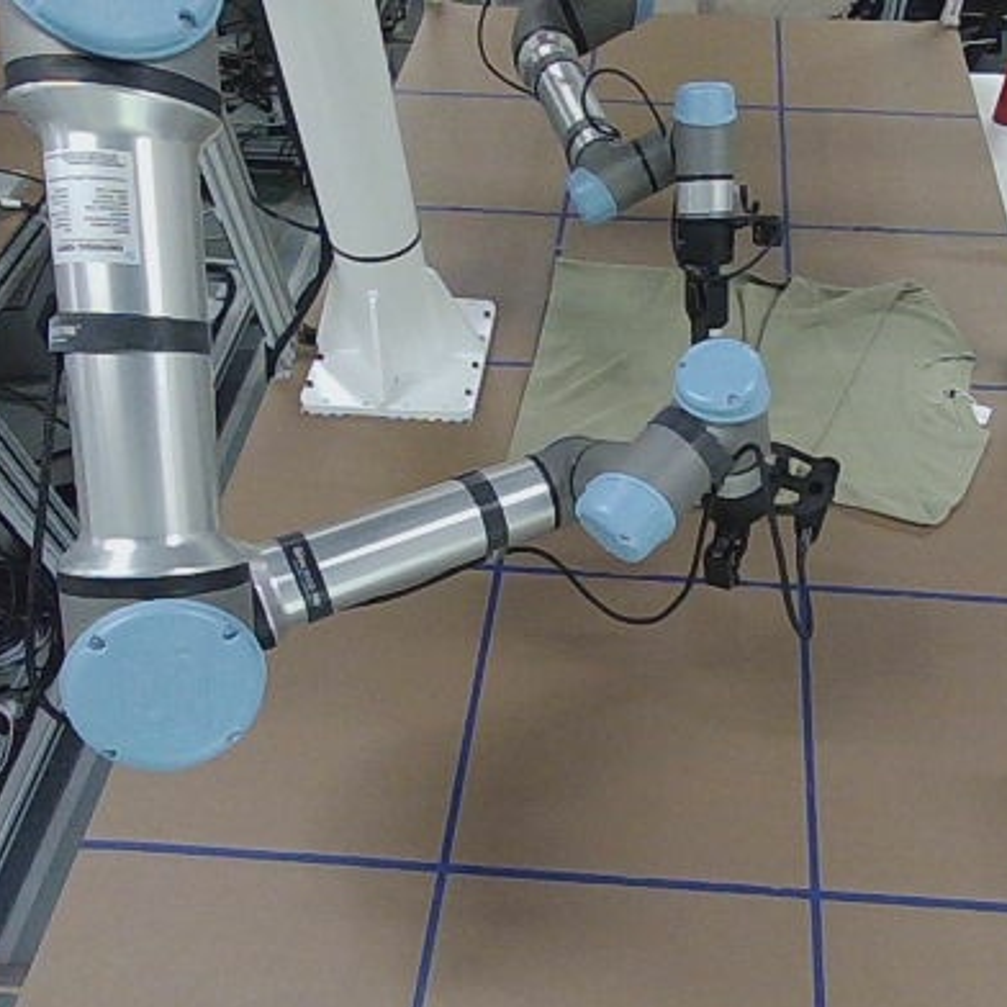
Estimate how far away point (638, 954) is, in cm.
97.0
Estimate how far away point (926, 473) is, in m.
1.345
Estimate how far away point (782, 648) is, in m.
1.181
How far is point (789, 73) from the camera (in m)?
2.019
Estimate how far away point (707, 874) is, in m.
1.017
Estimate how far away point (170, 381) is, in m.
0.583
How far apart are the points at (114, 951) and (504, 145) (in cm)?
154.8
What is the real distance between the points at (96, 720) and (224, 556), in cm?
12.6
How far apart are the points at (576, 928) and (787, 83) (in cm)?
177.9
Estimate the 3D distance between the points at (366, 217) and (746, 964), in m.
1.009
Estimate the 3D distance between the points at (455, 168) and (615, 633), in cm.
109.1
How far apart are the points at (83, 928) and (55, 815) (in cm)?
112.7
